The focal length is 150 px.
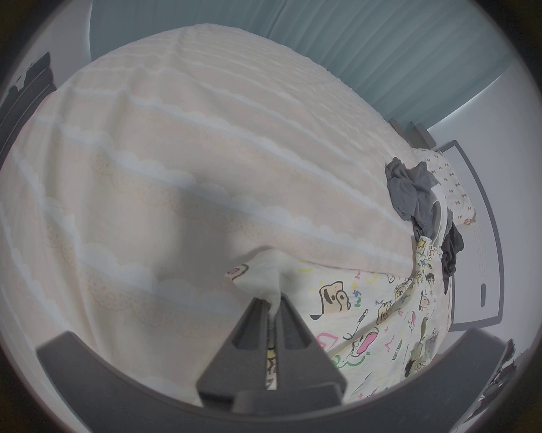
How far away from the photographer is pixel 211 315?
0.269 feet

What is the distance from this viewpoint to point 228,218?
0.361 feet

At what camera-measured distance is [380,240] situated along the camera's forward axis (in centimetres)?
19.0

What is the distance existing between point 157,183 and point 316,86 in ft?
1.595

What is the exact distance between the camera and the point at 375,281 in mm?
142

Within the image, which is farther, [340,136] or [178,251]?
[340,136]

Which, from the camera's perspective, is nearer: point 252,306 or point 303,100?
point 252,306

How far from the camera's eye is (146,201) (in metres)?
0.087

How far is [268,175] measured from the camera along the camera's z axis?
13.9 centimetres

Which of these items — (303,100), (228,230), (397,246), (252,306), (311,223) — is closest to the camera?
(252,306)

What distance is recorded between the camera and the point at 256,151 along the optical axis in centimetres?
14.3

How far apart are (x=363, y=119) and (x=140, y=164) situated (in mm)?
613

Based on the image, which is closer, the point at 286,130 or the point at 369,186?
the point at 286,130

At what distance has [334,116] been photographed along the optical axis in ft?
0.919

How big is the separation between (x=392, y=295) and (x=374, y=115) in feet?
2.946

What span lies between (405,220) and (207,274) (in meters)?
0.397

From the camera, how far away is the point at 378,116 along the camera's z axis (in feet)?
2.185

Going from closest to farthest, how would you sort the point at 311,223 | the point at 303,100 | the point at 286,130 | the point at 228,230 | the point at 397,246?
the point at 228,230 < the point at 311,223 < the point at 286,130 < the point at 397,246 < the point at 303,100

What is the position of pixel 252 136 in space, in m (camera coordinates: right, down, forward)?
(-0.020, -0.089, 0.149)

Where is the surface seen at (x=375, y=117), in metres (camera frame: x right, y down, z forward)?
(0.534, -0.505, 0.556)

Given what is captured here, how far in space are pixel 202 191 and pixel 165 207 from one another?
1.20 inches

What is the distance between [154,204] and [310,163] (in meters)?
0.169

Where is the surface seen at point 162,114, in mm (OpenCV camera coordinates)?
(-113, -107, 112)
